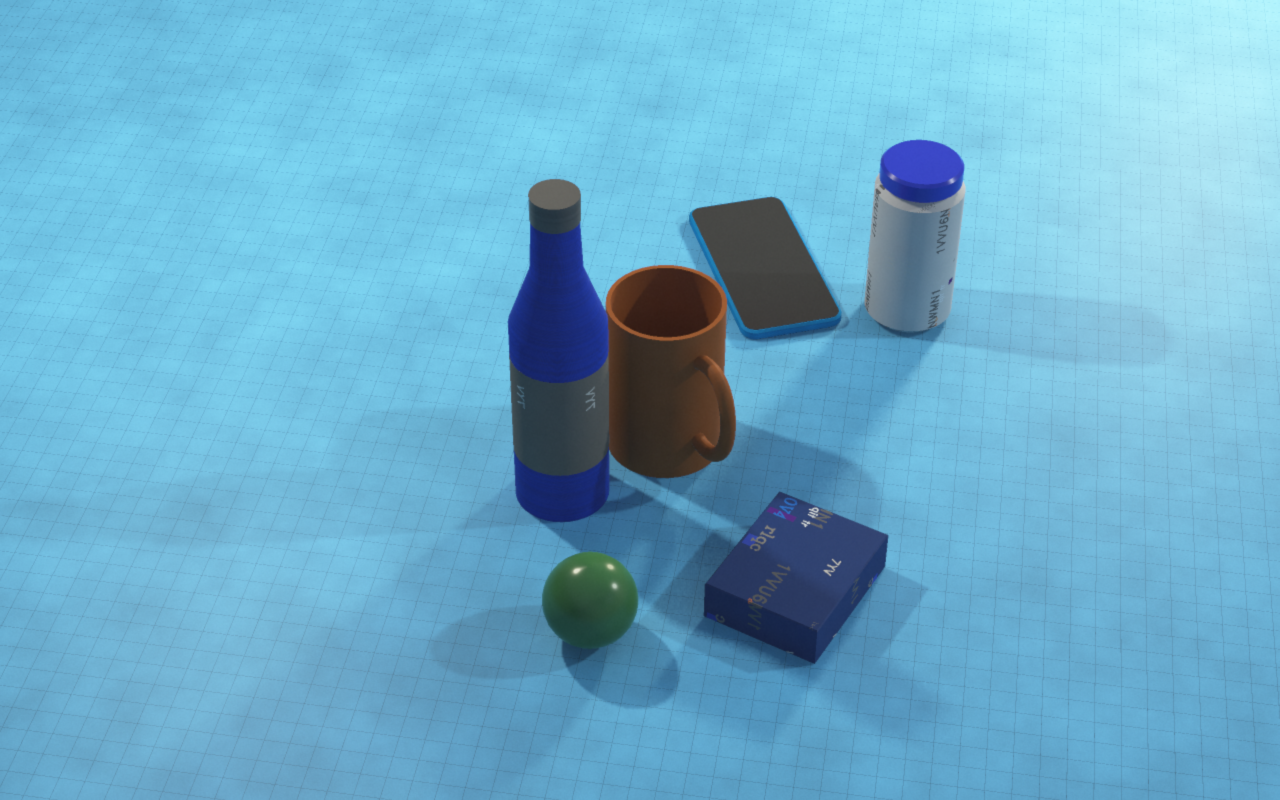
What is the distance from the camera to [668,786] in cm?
123.5

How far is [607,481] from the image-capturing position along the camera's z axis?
1.402 metres

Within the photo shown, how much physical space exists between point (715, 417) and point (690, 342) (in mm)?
78

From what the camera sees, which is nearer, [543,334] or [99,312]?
[543,334]

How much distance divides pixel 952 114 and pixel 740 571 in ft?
1.846

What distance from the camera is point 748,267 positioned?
1.579 metres

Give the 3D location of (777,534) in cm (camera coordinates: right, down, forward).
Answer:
(8.3, 8.1, 134.6)

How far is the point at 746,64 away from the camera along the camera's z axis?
5.889 feet

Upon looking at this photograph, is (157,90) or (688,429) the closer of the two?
(688,429)

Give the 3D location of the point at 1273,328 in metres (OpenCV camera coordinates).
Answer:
(0.440, -0.050, 1.542)

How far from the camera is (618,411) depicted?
1407mm

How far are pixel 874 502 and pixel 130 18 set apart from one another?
81.5 centimetres

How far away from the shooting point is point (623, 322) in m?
1.417

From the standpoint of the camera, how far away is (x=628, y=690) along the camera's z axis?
1.289 meters

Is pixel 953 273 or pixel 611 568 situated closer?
pixel 611 568

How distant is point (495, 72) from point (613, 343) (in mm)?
479

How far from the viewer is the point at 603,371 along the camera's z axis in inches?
52.57
